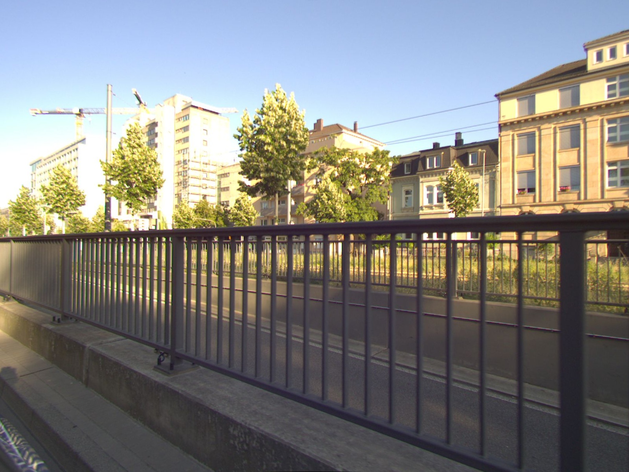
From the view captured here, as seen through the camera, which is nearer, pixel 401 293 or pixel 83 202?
pixel 401 293

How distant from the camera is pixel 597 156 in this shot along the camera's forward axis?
34.0m

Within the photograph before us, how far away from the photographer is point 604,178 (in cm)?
3360

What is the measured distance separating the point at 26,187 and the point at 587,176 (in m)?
47.9

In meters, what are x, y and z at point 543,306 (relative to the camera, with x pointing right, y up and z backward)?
(4.12, -1.23, -7.06)

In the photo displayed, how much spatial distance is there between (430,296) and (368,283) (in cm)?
140

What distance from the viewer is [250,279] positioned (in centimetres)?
1030

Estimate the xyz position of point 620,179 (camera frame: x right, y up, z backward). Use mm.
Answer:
(25893, 4676, -33147)

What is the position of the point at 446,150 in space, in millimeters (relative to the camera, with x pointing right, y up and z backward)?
(14199, 8881, -42067)

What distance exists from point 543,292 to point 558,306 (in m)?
0.32

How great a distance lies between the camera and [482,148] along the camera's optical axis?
134 ft

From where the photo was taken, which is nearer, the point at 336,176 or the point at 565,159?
the point at 565,159

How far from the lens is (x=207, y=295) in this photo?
451 inches

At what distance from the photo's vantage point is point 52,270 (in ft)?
15.1

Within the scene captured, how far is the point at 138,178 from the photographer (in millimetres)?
17970

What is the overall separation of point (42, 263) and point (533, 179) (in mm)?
40998

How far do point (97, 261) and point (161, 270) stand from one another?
12742 mm

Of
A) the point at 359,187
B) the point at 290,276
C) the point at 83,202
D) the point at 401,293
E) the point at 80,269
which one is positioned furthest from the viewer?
the point at 359,187

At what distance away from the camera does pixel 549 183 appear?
3643 centimetres

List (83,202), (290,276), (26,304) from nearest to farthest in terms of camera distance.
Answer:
(26,304)
(290,276)
(83,202)

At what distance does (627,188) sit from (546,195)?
235 inches

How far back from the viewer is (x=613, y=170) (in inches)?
1366

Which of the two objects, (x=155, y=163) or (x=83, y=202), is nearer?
(x=155, y=163)
